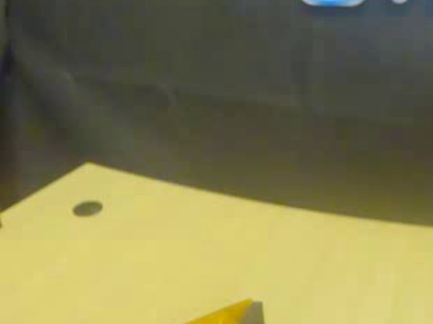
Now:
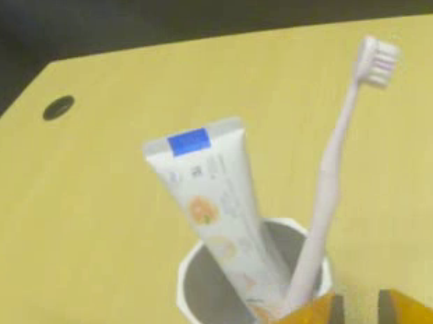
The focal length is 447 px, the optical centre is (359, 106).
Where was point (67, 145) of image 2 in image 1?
[84, 244]
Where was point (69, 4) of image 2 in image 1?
[117, 123]
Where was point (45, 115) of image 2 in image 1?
[74, 210]
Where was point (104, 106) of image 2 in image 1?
[125, 221]
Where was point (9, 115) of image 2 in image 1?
[41, 195]
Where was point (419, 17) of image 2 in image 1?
[398, 217]
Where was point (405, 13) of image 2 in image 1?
[387, 212]
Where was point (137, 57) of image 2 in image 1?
[160, 188]
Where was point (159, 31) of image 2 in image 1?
[185, 172]
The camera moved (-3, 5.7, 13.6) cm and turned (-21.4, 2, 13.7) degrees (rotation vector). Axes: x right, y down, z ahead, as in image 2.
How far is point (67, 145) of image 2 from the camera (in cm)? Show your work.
In image 1: (84, 244)
Lens distortion: too large to triangulate
Estimated depth ≈ 45.1 cm
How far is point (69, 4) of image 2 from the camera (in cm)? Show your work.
In image 1: (117, 123)
Lens distortion: too large to triangulate
Estimated depth ≈ 61.3 cm
